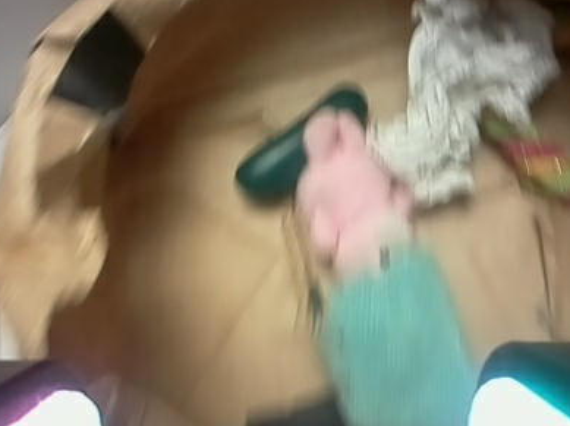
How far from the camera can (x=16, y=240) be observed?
13.8 centimetres

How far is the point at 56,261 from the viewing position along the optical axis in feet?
0.449

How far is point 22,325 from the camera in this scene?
0.132 m

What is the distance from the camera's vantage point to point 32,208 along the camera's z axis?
0.448ft

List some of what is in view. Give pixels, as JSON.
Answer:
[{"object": "pink plush", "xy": [350, 192]}, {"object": "plastic pickle", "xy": [298, 142]}]

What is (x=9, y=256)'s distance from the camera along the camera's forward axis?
13.9 centimetres

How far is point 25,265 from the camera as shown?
0.137m
